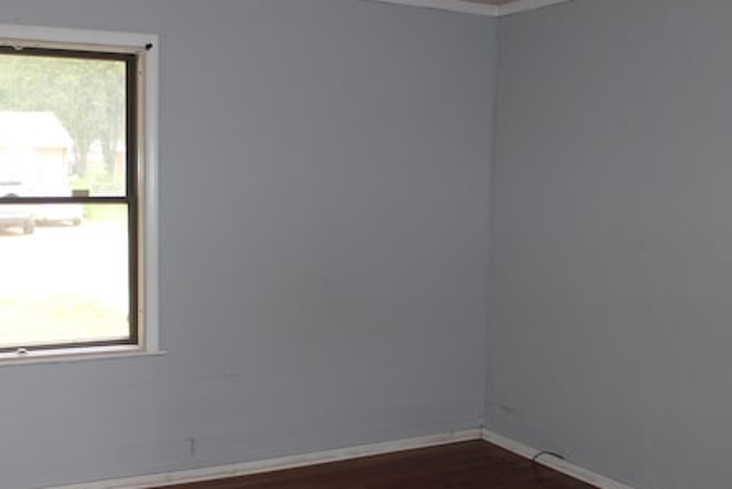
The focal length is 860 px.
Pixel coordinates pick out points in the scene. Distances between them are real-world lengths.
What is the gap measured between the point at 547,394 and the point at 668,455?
2.70ft

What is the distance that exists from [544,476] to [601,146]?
1761mm

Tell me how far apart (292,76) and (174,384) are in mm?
1707

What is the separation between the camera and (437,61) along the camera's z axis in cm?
493

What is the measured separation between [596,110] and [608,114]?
8cm

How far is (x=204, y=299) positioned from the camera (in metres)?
4.33

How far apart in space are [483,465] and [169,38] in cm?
280

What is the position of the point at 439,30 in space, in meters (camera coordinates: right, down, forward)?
(0.41, -1.21, 4.93)

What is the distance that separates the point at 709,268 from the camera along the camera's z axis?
3.94m

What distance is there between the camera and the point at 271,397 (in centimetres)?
455

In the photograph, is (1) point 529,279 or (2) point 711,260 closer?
(2) point 711,260

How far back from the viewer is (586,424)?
4559mm

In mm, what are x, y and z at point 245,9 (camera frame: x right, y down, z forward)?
(-611, -1189, 4346)

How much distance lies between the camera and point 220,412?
4.40 metres

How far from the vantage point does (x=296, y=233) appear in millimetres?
4558

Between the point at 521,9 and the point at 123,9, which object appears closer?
the point at 123,9

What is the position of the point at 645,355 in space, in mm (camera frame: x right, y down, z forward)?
(1364, 543, 4238)

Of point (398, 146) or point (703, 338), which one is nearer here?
point (703, 338)

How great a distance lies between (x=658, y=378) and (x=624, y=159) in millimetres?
1086

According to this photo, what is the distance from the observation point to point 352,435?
4804 millimetres

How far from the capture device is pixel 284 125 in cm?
448
